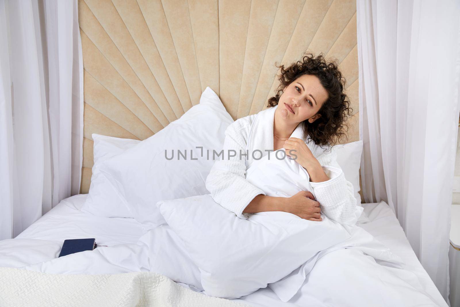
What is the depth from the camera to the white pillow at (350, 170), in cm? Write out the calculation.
Opposite edges: (360, 140), (358, 205)
True size across the line of sight: about 33.2 cm
Apparent size = sqrt((360 - 358)^2 + (205 - 140)^2) = 65 px
Focal length: about 300 px
Depth = focal length * true size / apparent size = 300 * 33.2 / 65 = 153.2 cm
